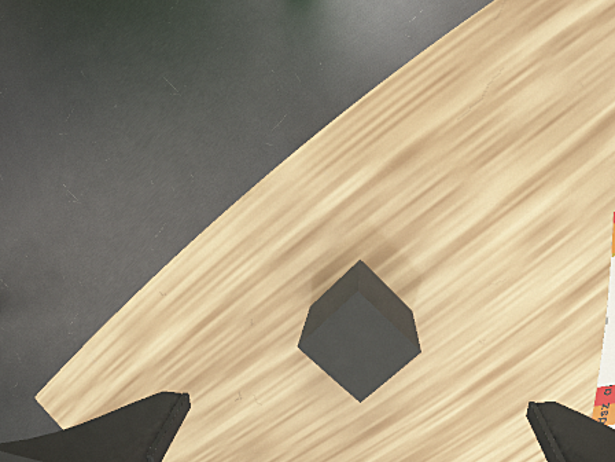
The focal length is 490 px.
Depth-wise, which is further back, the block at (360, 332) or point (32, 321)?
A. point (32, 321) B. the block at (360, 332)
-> A
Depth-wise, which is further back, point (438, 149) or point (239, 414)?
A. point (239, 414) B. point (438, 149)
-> A
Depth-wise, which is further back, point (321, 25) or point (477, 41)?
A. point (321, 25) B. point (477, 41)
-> A
